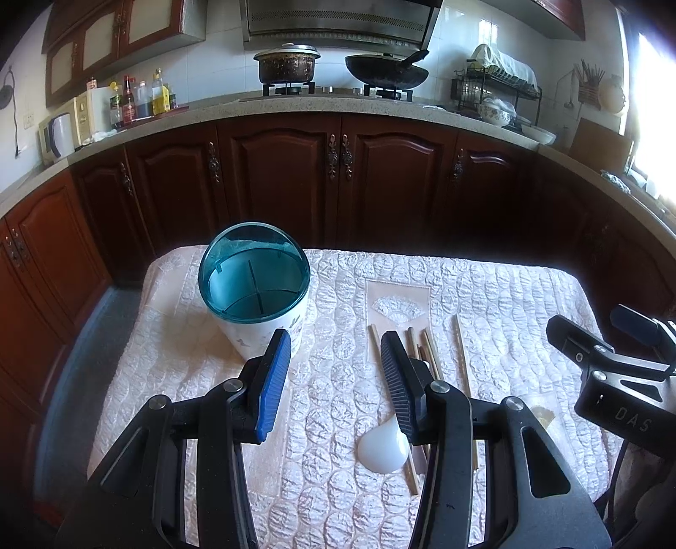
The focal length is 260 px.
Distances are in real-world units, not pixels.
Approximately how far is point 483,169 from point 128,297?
68.19 inches

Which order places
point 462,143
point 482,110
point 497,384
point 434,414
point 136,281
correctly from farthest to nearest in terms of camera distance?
point 136,281
point 482,110
point 462,143
point 497,384
point 434,414

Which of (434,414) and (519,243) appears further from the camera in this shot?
(519,243)

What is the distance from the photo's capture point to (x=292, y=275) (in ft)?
0.972

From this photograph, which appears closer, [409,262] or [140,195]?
[409,262]

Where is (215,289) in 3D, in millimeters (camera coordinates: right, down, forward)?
(-133, 14, 269)

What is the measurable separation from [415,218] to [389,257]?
0.598 meters

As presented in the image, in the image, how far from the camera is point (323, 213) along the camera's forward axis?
0.908 metres

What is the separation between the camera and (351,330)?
36.0 centimetres

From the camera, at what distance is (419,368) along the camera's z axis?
90mm

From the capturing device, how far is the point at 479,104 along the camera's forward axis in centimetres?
87.2

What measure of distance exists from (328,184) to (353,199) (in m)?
0.100

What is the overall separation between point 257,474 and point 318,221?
32.67 inches

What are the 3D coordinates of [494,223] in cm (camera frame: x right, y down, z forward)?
(68.6, -22.8, 94.3)

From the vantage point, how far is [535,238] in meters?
0.806

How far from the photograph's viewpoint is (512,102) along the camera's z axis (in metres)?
1.009

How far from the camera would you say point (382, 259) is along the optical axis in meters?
0.404

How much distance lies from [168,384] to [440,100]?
1579 mm

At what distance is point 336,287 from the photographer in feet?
1.286

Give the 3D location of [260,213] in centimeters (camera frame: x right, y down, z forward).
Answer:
(-26.3, -22.5, 89.1)

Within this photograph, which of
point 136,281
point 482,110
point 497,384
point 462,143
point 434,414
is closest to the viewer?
point 434,414

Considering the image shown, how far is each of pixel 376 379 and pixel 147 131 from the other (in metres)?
0.982

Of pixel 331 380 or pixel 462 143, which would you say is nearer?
pixel 331 380
